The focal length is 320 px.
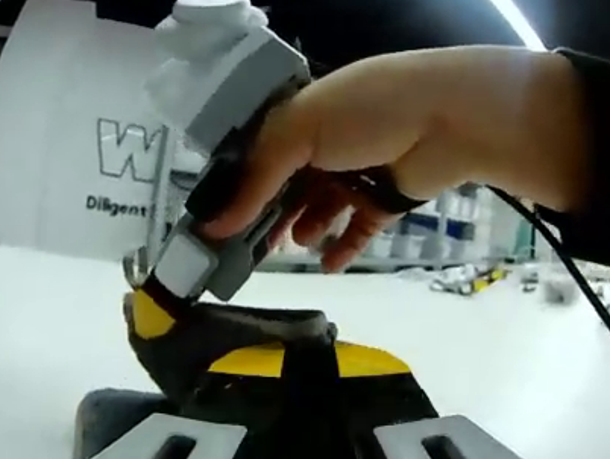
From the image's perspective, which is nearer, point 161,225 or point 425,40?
point 161,225

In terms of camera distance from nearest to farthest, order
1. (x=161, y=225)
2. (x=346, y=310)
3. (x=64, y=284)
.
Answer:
(x=64, y=284), (x=346, y=310), (x=161, y=225)

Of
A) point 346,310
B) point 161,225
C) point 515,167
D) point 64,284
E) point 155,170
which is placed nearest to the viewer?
point 515,167

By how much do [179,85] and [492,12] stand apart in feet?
10.36

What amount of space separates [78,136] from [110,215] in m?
0.70

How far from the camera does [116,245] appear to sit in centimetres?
229.3

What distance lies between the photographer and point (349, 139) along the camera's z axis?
12.2cm

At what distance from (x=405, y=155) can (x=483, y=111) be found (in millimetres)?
40

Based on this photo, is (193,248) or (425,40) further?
(425,40)

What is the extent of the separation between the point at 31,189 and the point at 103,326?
2.23 metres

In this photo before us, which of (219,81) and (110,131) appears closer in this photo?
(219,81)

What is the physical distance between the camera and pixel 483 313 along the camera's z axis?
2.394 feet

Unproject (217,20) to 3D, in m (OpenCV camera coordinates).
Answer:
(-0.038, -0.089, 0.114)

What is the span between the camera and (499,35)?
7.503ft

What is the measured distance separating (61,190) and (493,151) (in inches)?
107.92

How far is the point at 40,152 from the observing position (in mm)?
1758

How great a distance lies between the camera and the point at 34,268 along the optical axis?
0.57m

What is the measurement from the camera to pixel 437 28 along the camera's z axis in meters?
2.35

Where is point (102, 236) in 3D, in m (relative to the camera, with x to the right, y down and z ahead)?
(-1.624, 0.089, 2.227)

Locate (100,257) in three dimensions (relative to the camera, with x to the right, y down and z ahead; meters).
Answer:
(-1.639, 0.261, 2.222)

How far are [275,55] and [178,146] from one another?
7.354 feet

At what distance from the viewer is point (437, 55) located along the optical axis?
108 mm

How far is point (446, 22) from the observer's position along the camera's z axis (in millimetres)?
2262
